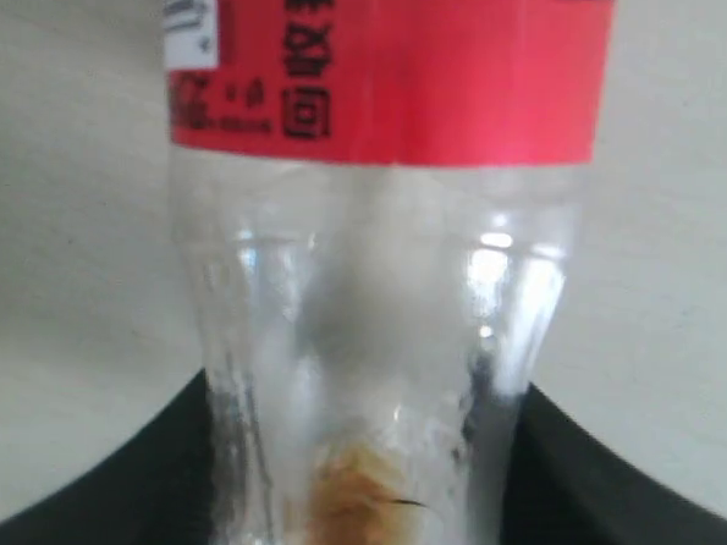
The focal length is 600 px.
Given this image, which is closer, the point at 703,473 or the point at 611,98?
the point at 611,98

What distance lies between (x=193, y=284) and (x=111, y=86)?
0.139 feet

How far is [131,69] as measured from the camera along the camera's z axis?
0.11 m

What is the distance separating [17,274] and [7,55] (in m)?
0.04

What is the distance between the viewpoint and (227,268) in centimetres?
12.8

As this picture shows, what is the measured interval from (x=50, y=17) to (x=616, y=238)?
0.391 feet

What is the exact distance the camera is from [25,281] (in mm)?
126

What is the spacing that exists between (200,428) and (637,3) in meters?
0.11

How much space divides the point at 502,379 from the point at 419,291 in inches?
1.18

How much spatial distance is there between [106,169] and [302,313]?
0.05 metres

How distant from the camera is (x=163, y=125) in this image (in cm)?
11.7

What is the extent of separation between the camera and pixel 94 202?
4.78 inches

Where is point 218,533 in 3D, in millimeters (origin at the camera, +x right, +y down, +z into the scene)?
(-25, 44, 105)

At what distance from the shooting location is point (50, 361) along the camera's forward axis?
131 mm

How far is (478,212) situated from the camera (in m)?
0.13

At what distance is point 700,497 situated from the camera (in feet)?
0.47

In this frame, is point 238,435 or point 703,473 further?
point 703,473

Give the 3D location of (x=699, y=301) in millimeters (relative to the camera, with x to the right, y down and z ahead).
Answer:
(71, 6, 130)

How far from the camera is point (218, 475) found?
4.06 inches

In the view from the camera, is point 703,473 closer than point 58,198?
No

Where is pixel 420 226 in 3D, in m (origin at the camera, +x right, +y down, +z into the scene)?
(0.012, -0.010, 0.128)
